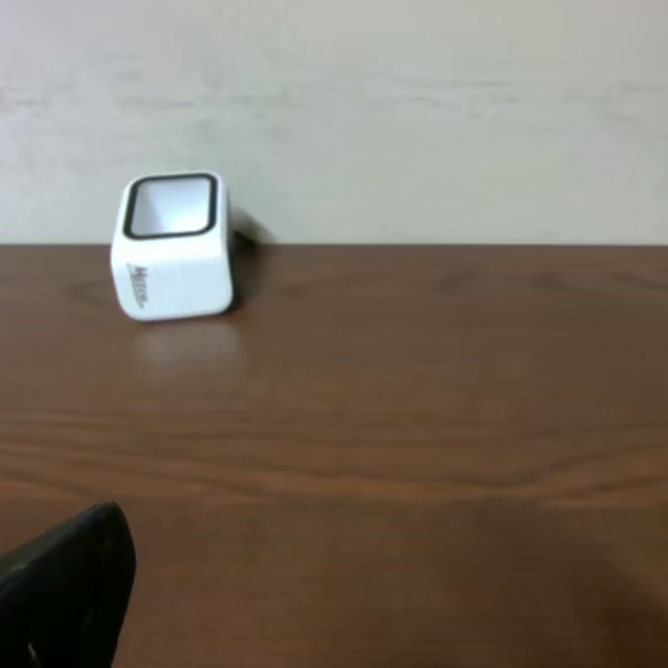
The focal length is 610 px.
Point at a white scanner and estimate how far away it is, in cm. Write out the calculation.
Location: (175, 250)
Opposite edges: (113, 250), (232, 241)
Span in pixels = sqrt((232 - 113)^2 + (250 - 241)^2) = 119 px
Actual span ≈ 8.7 cm
Distance = focal length * actual span / span in pixels = 610 * 8.7 / 119 = 44.6 cm
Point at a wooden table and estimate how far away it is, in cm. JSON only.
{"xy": [544, 391], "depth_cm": 39.7}
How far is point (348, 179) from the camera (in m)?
0.575
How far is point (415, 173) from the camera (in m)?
0.570
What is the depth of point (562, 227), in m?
0.598
